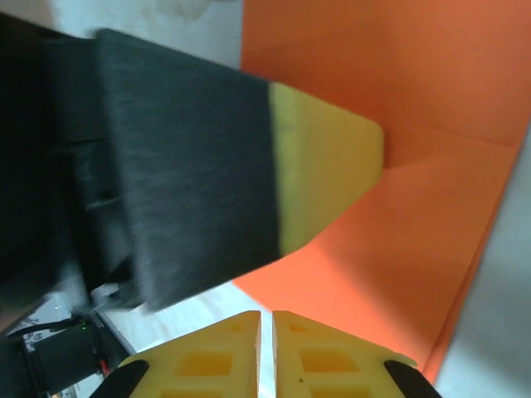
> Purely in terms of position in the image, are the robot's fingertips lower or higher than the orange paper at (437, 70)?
lower
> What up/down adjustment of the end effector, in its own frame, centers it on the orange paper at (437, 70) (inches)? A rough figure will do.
up by 3
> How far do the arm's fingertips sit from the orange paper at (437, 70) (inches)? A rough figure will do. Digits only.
3
